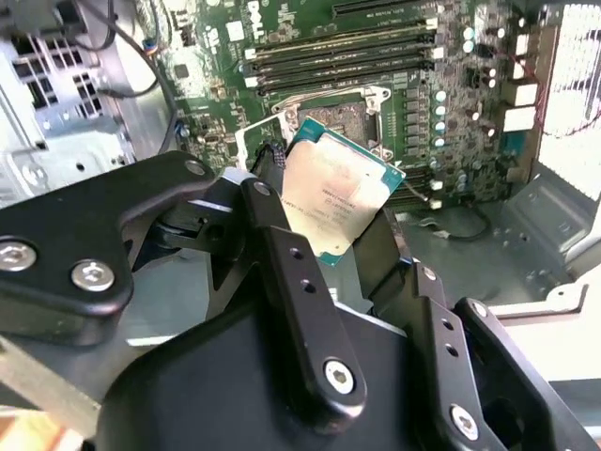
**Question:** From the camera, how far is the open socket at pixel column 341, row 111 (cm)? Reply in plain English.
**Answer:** Roughly 32.3 cm from the viewpoint.

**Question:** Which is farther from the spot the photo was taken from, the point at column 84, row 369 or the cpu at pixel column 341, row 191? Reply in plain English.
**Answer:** That's the cpu at pixel column 341, row 191.

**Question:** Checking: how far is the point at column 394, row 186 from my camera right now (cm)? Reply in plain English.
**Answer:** About 14.9 cm from the camera.

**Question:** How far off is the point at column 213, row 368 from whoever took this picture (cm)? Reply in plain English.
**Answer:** 6.2 cm or so.

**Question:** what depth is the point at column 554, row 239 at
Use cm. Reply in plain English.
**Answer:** About 25.3 cm.

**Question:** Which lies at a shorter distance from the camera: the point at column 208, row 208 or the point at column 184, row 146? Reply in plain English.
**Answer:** The point at column 208, row 208, I think.

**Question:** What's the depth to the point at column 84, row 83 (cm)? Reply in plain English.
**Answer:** The camera is 31.7 cm from the point at column 84, row 83.

